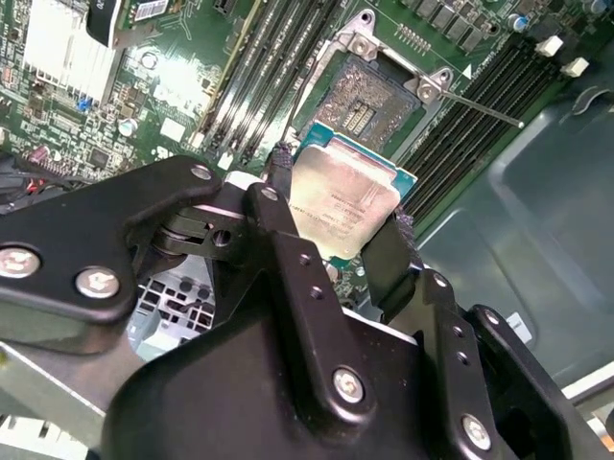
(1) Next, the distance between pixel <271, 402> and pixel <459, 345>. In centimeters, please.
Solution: 5.0 cm.
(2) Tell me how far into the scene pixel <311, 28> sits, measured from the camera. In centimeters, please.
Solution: 20.4 cm.
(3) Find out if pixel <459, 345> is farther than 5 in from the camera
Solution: No.
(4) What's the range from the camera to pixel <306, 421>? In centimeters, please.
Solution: 5.9 cm.
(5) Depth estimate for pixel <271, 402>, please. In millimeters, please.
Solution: 61 mm.
